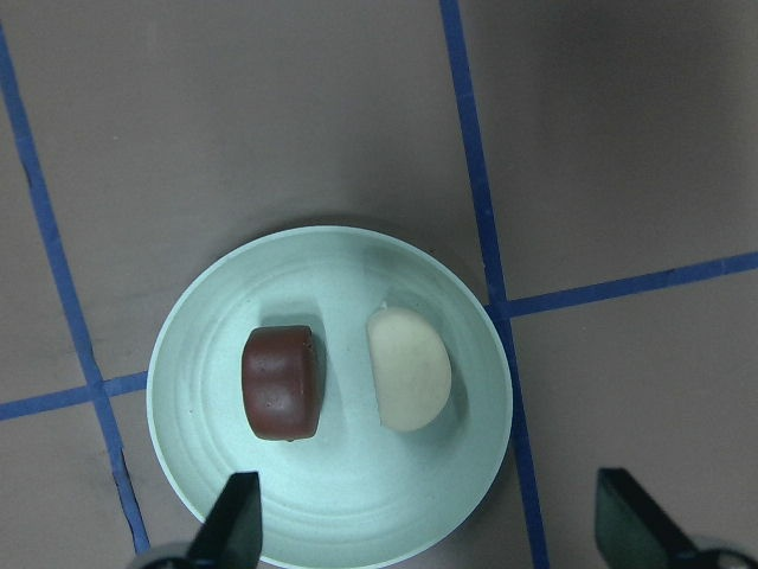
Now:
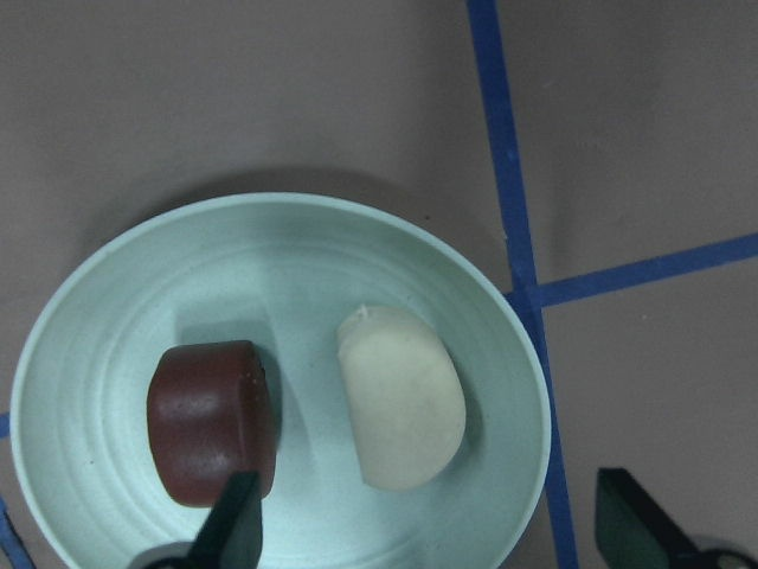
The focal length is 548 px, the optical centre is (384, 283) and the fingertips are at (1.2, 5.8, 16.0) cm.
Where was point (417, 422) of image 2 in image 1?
[418, 378]
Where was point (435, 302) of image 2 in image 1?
[435, 308]
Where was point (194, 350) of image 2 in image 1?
[272, 329]
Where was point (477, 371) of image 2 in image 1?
[463, 359]
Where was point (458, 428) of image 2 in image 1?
[446, 386]
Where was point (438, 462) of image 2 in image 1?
[432, 410]
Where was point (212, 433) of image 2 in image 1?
[282, 381]
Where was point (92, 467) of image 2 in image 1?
[191, 415]
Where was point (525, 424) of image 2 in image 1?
[495, 399]
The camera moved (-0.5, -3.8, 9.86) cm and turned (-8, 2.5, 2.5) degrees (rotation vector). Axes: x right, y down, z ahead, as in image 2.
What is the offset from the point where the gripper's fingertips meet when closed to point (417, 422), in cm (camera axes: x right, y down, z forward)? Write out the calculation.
Same point in image 1: (418, 378)
Lens distortion: small
With the camera's turn undone = (418, 378) rotated by (8, -2.5, -2.5) degrees = (396, 299)
Shift in y = 299 - 422 = -123 px
Pixels from centre = 299 - 283 = 16 px
Depth = (focal length · move down - pixels from centre · move ahead) / shift = (548 · (-3.8) - 16 · 9.86) / (-123) = (-2082.4 - 157.76) / (-123) = -2240.16 / (-123) = 18.2 cm
Right of the camera = (x - centre x) · depth / focal length = (417 - 384) · 18.2 / 548 = 1.1 cm
Down from the camera = (y - centre y) · depth / focal length = (422 - 283) · 18.2 / 548 = 4.6 cm
From the fingertips = (right, down, depth) - fingertips = (1.1, 4.6, 18.2) - (1.2, 5.8, 16.0) = (-0.1, -1.2, 2.2) cm
Is that point where the fingertips would close? no
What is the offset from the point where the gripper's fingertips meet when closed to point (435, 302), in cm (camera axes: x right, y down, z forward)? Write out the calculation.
Same point in image 1: (435, 308)
Lens distortion: small
With the camera's turn undone = (435, 308) rotated by (8, -2.5, -2.5) degrees = (410, 230)
Shift in y = 230 - 302 = -72 px
Pixels from centre = 230 - 283 = -53 px
Depth = (focal length · move down - pixels from centre · move ahead) / shift = (548 · (-3.8) - (-53) · 9.86) / (-72) = (-2082.4 - (-522.58)) / (-72) = -1559.82 / (-72) = 21.7 cm
Right of the camera = (x - centre x) · depth / focal length = (435 - 384) · 21.7 / 548 = 2.0 cm
Down from the camera = (y - centre y) · depth / focal length = (302 - 283) · 21.7 / 548 = 0.8 cm
From the fingertips = (right, down, depth) - fingertips = (2.0, 0.8, 21.7) - (1.2, 5.8, 16.0) = (0.8, -5.0, 5.7) cm
Is that point where the fingertips would close? no
